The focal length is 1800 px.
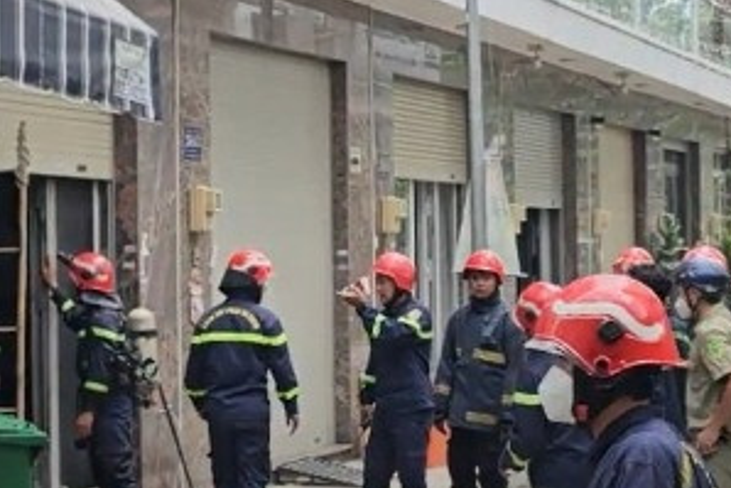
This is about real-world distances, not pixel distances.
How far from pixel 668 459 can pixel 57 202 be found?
27.9 ft

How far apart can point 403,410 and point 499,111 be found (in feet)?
29.6

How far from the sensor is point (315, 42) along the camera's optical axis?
49.7 feet

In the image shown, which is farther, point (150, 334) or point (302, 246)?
point (302, 246)

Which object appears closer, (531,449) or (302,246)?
(531,449)

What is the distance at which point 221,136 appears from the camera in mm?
14065

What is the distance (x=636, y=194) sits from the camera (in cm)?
2619

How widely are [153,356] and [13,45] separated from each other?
3.44m

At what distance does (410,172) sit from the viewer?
1759 centimetres

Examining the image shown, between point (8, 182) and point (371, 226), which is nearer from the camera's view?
point (8, 182)

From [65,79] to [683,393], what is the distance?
3.60 metres

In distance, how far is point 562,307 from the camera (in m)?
4.23

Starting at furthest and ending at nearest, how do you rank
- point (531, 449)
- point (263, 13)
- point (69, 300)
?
point (263, 13)
point (69, 300)
point (531, 449)

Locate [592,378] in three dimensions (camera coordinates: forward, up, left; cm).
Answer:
(414, -31, -52)

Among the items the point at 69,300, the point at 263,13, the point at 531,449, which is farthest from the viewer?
the point at 263,13

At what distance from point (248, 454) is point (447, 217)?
27.3 ft

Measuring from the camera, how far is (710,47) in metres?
26.1

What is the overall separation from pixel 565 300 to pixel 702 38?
867 inches

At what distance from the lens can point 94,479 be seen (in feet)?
38.0

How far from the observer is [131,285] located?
1246 centimetres

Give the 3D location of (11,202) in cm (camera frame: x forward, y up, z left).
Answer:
(1143, 26, 220)

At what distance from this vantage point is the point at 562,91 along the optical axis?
22103 millimetres

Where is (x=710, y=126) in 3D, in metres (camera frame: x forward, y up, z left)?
(30.05, 1.99, -5.83)
